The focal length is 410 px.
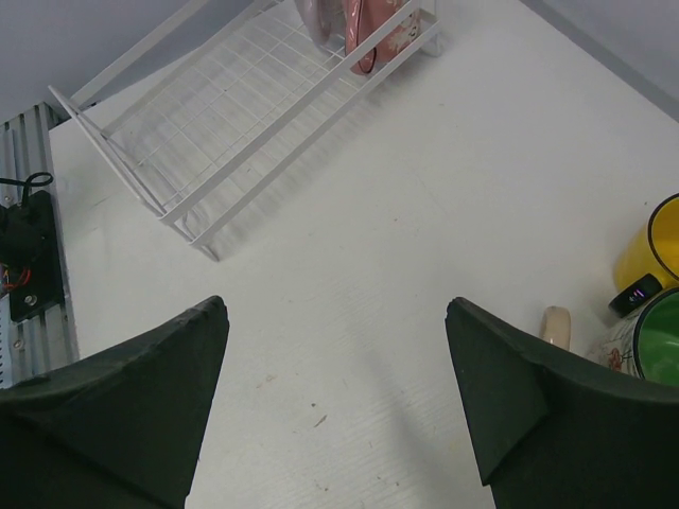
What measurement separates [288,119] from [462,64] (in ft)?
0.85

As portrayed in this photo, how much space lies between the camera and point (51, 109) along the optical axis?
703 millimetres

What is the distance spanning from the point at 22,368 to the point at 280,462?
0.34 m

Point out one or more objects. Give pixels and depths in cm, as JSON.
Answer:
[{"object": "green mug", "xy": [660, 345], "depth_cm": 33.6}]

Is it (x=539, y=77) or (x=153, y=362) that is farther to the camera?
(x=539, y=77)

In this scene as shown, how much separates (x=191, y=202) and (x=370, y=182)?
200 mm

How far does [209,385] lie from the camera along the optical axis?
0.13m

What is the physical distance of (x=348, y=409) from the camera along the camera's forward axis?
38.2cm

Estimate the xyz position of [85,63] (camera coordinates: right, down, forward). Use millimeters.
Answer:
(-435, -331, 695)

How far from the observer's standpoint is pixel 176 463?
10.3cm

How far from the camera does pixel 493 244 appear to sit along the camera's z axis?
418 millimetres

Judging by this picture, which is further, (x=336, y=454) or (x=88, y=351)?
(x=88, y=351)

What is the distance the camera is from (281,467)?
1.229 feet

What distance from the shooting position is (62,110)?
0.71 metres

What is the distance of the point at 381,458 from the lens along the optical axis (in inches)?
14.14

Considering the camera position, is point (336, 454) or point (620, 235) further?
point (620, 235)

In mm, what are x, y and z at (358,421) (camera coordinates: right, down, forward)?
(15, 150, 377)

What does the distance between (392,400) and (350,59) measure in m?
0.35
